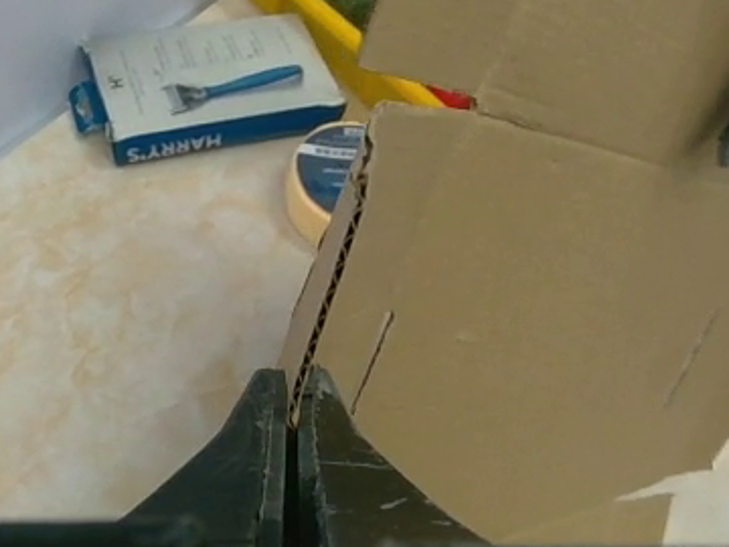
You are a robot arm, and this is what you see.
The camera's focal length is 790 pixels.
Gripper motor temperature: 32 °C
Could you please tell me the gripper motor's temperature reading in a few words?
It is 32 °C.
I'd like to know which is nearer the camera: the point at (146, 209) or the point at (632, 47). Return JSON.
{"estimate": "point at (632, 47)"}
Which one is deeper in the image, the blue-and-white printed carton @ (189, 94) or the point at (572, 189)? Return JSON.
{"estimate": "blue-and-white printed carton @ (189, 94)"}
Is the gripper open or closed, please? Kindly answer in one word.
Closed
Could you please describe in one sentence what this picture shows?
A dark gripper holds the edge of a piece of brown corrugated cardboard above a pale mottled surface, with a Harry's razor carton and a roll of tape behind it.
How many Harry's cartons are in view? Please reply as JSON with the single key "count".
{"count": 1}
